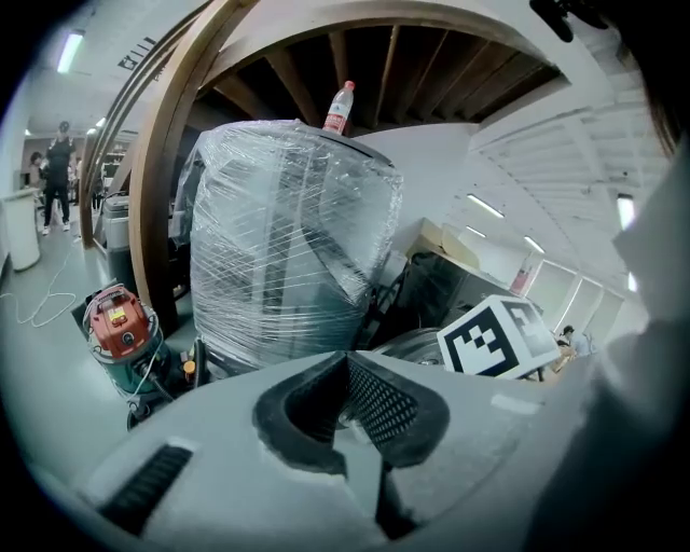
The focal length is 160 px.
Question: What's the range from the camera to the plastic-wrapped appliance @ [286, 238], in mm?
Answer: 392 mm

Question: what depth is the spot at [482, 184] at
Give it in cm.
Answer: 265.0 cm

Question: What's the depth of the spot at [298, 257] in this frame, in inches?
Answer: 16.2 in

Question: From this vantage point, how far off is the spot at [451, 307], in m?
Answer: 0.489 m

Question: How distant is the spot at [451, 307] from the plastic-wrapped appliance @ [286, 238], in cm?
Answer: 55.4 cm

